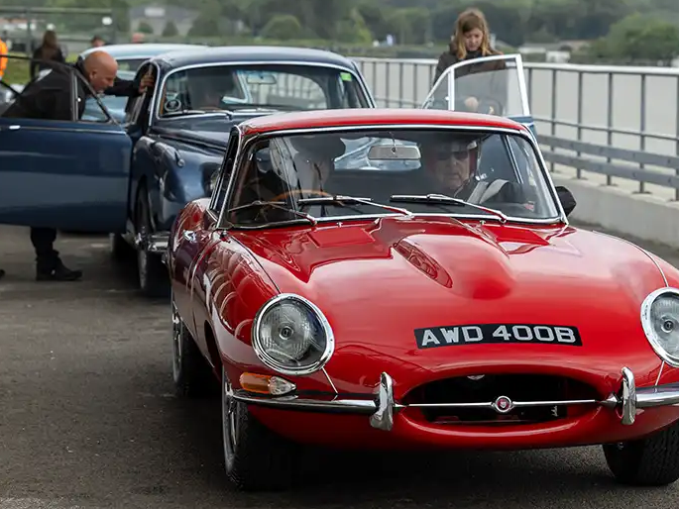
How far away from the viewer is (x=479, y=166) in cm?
733

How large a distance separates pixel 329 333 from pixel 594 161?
12931 mm

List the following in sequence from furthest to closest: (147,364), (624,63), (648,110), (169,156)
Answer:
(624,63), (648,110), (169,156), (147,364)

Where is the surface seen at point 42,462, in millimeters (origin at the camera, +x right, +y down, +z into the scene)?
(-1133, 795, 6950)

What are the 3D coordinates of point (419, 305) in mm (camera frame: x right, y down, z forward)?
(265, 169, 5999)

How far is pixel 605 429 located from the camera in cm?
593

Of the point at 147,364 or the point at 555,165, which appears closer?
the point at 147,364

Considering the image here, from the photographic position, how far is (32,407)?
8128mm

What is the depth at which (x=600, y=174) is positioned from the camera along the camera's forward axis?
19476mm

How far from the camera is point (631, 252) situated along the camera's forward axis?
676cm

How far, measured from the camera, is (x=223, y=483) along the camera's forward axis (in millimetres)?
6520

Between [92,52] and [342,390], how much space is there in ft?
24.7

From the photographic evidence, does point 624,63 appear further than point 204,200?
Yes

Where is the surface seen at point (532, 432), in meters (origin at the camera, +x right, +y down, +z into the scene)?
(0.63, 0.58, 5.88)

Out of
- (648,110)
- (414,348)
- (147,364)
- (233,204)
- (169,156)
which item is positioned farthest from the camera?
(648,110)

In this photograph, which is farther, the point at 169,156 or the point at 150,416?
the point at 169,156

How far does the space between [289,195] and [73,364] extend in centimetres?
253

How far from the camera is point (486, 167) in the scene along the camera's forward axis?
7338 mm

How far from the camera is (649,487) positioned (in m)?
6.43

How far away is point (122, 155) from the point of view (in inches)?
485

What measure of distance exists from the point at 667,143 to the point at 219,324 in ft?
45.1

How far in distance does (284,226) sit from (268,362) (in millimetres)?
1211

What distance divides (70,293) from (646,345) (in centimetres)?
675
